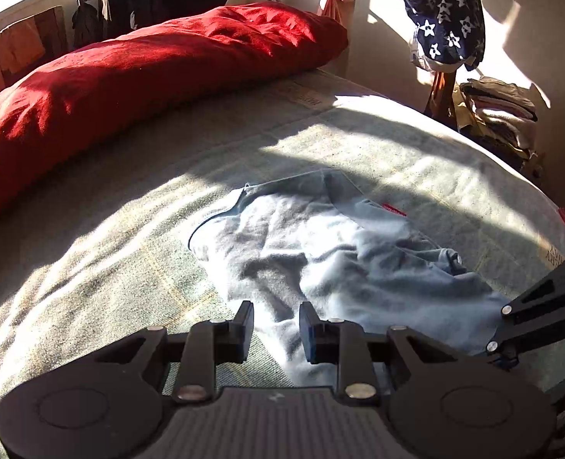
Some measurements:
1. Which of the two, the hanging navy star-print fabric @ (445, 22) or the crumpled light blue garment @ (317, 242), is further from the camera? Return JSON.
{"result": "hanging navy star-print fabric"}
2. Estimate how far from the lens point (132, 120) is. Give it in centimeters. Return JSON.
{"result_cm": 39.8}
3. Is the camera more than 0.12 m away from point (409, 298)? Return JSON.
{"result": true}
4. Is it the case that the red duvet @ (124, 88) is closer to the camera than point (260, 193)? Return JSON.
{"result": false}
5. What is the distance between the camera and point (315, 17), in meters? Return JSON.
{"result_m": 0.623}
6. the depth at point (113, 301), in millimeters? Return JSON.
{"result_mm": 224}
